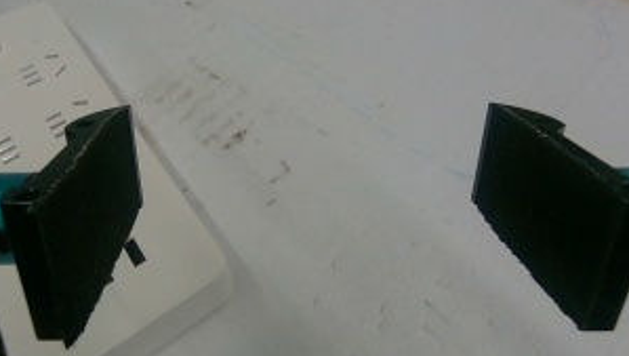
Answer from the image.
Check the photo: how much farther is the spot at (278,60) than the spot at (625,289)? Reply in plain English. Answer: The spot at (278,60) is more remote from the camera than the spot at (625,289) by 0.20 m.
Work out whether the spot at (358,186) or the spot at (261,325) is the more distant one. Reply in plain English. Answer: From the camera's viewpoint, the farther of the spot at (358,186) and the spot at (261,325) is the spot at (358,186).
Is the distance from the camera to the spot at (38,308) smaller than the distance from the camera to the spot at (449,211)? Answer: yes
Can you measure the spot at (625,289) to the spot at (261,325)? Reply in plain English. Answer: From the spot at (625,289) to the spot at (261,325) it is 0.14 m.
Give the 3D distance separating the spot at (38,308) and the spot at (278,60). Reply in plain English. Answer: Between the spot at (38,308) and the spot at (278,60), the distance is 0.23 m.
i need the depth for the spot at (259,291)
Reply in plain English. Answer: The spot at (259,291) sits 0.20 m from the camera.
